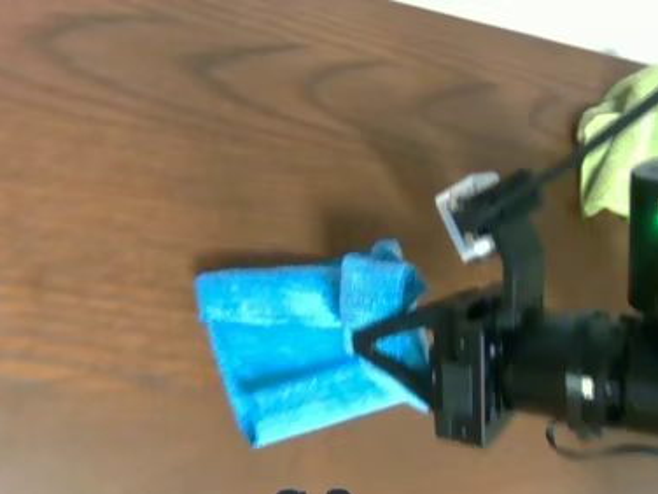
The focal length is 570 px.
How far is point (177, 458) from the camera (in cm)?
39.5
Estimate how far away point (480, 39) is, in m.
0.561
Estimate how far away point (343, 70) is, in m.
0.495
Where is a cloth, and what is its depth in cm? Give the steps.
Position in the image: (282, 314)
Edges: (306, 267), (340, 421)
Size in the image = √((340 − 306)² + (421 − 267)²) = 158 px
True size ≈ 11.4 cm
Distance = focal length × true size ÷ size in the image = 570 × 11.4 ÷ 158 = 41.1 cm
